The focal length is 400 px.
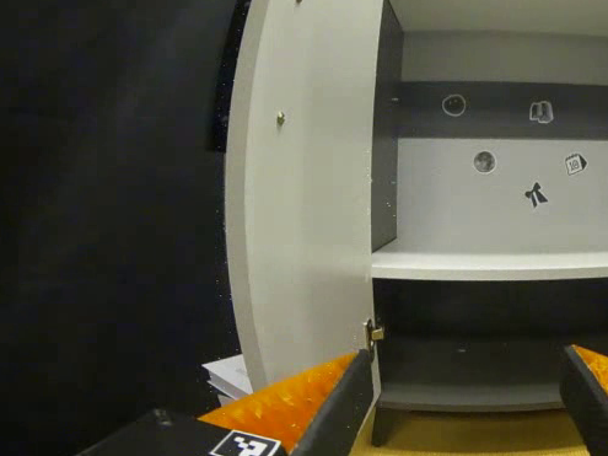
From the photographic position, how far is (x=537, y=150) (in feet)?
1.838

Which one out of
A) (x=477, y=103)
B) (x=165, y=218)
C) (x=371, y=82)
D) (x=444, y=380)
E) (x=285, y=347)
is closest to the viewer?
(x=285, y=347)

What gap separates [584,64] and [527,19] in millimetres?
147

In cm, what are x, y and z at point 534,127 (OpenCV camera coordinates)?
(38.1, -19.4, 55.5)

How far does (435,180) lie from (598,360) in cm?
57.4

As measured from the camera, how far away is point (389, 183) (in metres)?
0.607

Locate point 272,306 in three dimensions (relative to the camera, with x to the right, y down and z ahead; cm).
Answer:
(-2.2, 5.3, 23.5)

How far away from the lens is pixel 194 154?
956 mm

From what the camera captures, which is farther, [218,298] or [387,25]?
[218,298]

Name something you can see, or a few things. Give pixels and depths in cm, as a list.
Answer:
- white cabinet [544,262]: 39.3 cm

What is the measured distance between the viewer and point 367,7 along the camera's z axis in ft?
1.177

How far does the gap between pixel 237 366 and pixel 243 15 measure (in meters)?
1.035

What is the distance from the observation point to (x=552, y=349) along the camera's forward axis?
1.678 feet

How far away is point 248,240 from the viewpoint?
0.212 m

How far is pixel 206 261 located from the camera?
1.003 m

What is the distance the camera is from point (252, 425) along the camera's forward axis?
10.9cm

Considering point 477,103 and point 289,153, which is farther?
point 477,103

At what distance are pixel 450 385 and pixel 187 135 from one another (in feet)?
2.694
